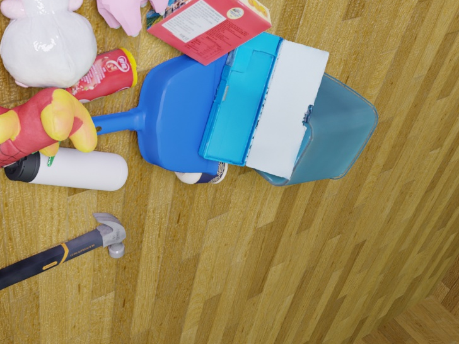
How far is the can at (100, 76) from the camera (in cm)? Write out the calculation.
Edges: (65, 89), (136, 65)
True span across the view ≈ 11.6 cm
Apparent span = √((136 − 65)² + (89 − 65)²) = 75 px
Focal length ≈ 580 px
Depth = focal length × true span / apparent span = 580 × 11.6 / 75 = 89.7 cm
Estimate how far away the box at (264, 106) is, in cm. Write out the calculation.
Edges: (279, 36), (239, 166)
True span across the view ≈ 24.3 cm
Apparent span = √((279 − 239)² + (166 − 36)²) = 136 px
Depth = focal length × true span / apparent span = 580 × 24.3 / 136 = 103.6 cm
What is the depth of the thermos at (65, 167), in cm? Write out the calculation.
Edges: (5, 167), (126, 181)
True span across the view ≈ 20.7 cm
Apparent span = √((126 − 5)² + (181 − 167)²) = 122 px
Depth = focal length × true span / apparent span = 580 × 20.7 / 122 = 98.4 cm
